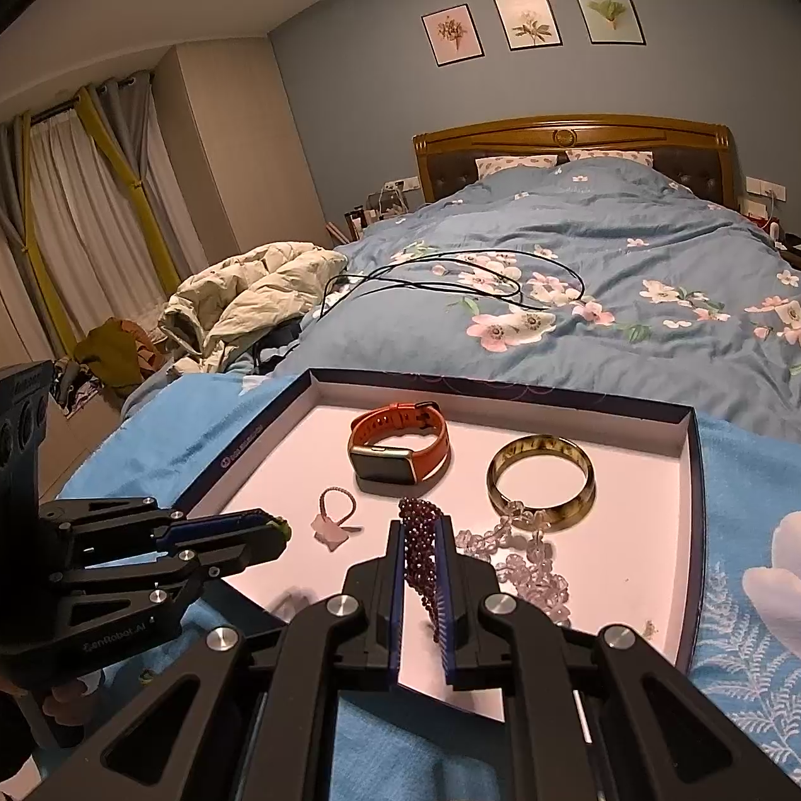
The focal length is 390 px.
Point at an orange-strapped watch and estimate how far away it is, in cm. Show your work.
Location: (391, 465)
Endpoints: (348, 447), (449, 441)
Size in the image = sqrt((449 - 348)^2 + (447 - 441)^2) = 101 px
Physical size: about 6.3 cm
Depth = focal length * physical size / size in the image = 390 * 6.3 / 101 = 24.3 cm
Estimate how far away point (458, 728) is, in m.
0.126
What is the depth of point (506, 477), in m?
0.223
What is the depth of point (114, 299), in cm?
177.1
